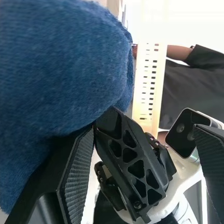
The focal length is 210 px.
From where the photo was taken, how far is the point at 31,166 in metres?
0.080

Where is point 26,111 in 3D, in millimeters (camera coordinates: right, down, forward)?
(-29, 0, 72)

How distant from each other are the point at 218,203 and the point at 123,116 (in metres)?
0.057

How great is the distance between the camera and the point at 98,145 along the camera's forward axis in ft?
0.354

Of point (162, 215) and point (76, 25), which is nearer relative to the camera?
point (76, 25)

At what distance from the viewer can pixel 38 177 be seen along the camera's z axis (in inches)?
2.55

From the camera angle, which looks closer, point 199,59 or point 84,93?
point 84,93

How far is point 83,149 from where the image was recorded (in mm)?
82

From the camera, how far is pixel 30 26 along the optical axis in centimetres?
6.6

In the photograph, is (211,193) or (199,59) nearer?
(211,193)

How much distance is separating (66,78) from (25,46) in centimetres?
1.6

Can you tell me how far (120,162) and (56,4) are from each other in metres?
0.078

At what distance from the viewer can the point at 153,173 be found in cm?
11.5

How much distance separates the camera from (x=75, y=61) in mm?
74

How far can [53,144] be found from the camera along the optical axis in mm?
80

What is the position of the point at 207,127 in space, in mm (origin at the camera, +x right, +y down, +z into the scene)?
(44, 7, 92)

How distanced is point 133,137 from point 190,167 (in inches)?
3.06
